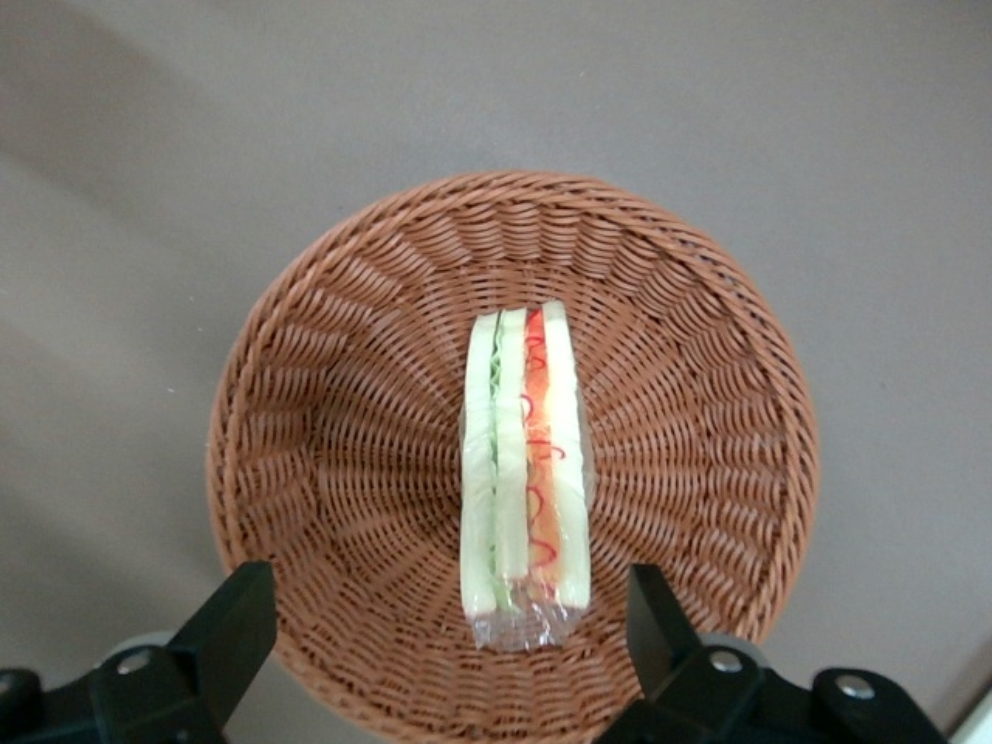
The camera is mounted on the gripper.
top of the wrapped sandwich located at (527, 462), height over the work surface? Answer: 13.2cm.
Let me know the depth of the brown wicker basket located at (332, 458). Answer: 32.9cm.
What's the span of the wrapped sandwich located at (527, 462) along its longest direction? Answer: 14.9cm.
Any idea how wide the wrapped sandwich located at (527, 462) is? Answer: 5.1cm.
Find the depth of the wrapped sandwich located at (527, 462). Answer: 24.1cm.
